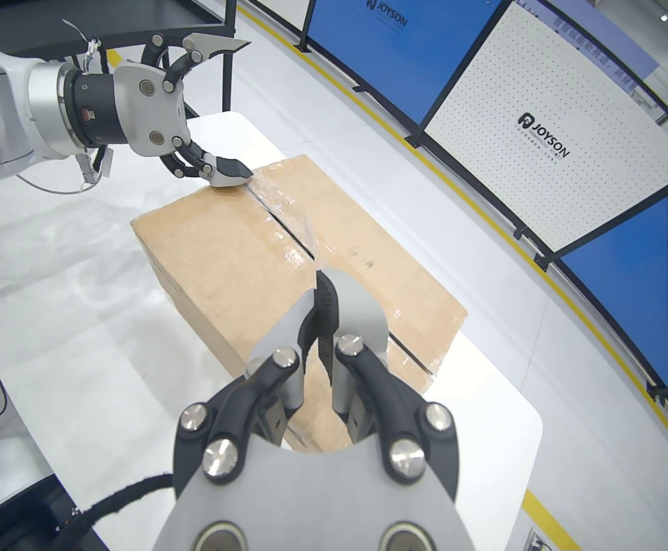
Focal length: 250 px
Operator: I need to know: is the point at (362,123) nearer the camera than the point at (535,79) is? Yes or no?
Robot: No
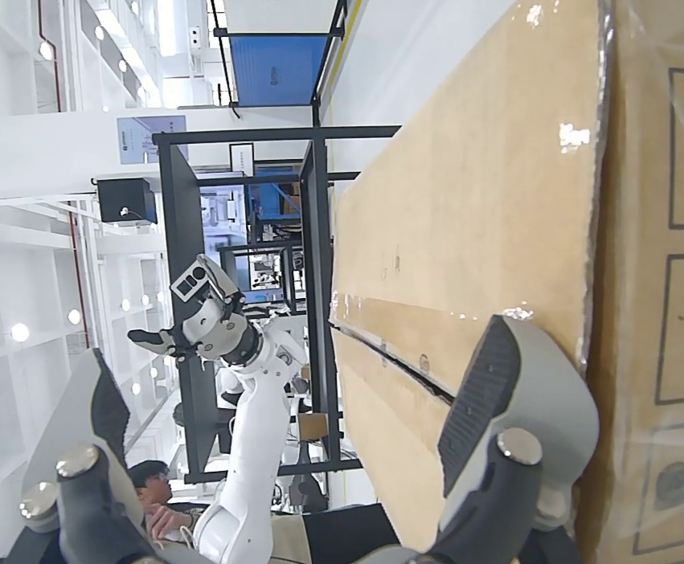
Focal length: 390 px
Operator: I need to know: is the point at (264,14) nearer the camera than the point at (583,491) is? Yes or no?
Robot: No
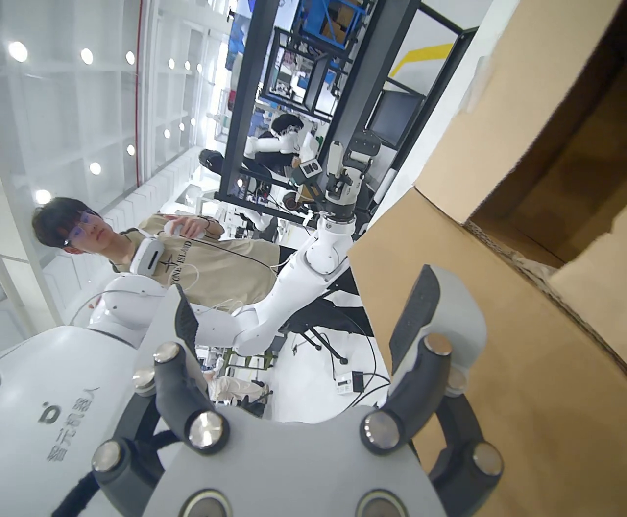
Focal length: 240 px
Operator: I need to know: is the point at (122,304) nearer the camera than the point at (263,262) is? Yes or no?
Robot: Yes
